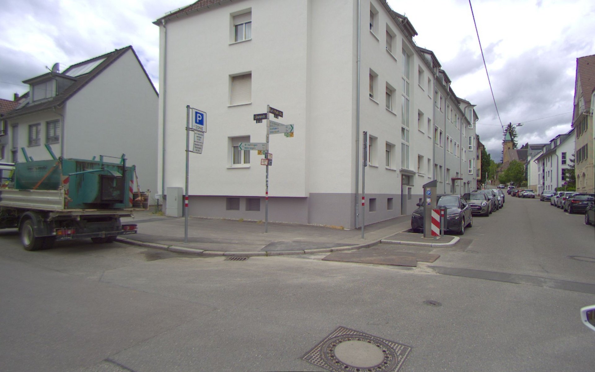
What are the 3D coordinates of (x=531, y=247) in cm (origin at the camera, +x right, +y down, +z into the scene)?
(612, 150, 805)

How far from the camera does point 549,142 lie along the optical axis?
61.2 meters

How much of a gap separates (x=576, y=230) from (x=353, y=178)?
8402 millimetres

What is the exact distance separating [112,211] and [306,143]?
7476 millimetres

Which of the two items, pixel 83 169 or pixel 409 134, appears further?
pixel 409 134

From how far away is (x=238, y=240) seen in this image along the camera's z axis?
341 inches

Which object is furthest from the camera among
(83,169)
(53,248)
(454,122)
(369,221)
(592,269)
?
(454,122)

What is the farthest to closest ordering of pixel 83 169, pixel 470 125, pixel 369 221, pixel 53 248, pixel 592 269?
pixel 470 125, pixel 369 221, pixel 53 248, pixel 83 169, pixel 592 269

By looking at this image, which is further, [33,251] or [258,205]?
[258,205]

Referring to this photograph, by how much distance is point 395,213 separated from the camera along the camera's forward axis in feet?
53.1

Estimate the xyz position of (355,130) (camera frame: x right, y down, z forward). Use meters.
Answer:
(2.17, -2.16, 11.94)

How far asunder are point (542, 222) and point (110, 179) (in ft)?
55.5

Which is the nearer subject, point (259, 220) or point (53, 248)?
point (53, 248)

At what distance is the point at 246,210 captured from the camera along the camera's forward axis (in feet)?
45.6

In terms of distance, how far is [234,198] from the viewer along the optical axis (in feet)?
47.4

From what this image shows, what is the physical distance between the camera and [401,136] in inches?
708

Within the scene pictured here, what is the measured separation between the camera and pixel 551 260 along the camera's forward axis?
6653mm

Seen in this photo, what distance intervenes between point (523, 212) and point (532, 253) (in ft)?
45.2

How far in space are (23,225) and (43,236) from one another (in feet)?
1.92

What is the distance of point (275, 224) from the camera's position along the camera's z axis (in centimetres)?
1219

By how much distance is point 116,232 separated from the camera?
319 inches

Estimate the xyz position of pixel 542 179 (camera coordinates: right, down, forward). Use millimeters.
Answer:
(50293, -1662, 63215)

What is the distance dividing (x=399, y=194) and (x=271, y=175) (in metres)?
8.31
